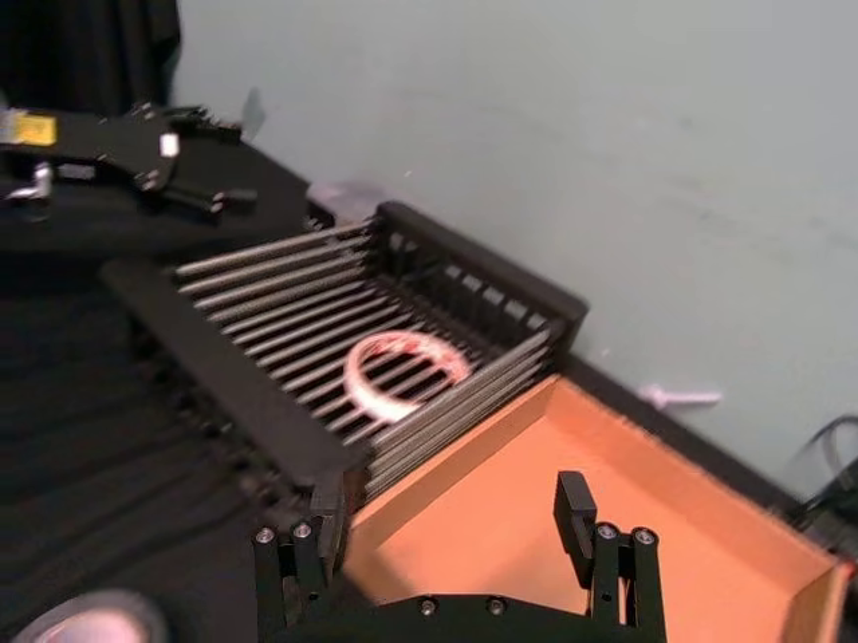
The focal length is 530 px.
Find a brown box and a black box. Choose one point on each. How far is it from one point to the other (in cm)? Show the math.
Brown box: at (511, 524), depth ≈ 32.7 cm
Black box: at (201, 348), depth ≈ 27.7 cm
Gap in the image plane ≈ 20.3 cm
Depth gap = 32.7 - 27.7 = 5.0 cm
Distance = sqrt(gap in the image plane^2 + depth gap^2) = sqrt(20.3^2 + 5.0^2) = 20.9 cm
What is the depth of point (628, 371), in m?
0.48
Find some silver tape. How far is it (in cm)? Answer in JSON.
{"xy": [94, 619], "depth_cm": 22.1}
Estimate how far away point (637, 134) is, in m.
0.42
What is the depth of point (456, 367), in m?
0.41
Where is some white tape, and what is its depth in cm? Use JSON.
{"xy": [359, 378], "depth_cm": 37.4}
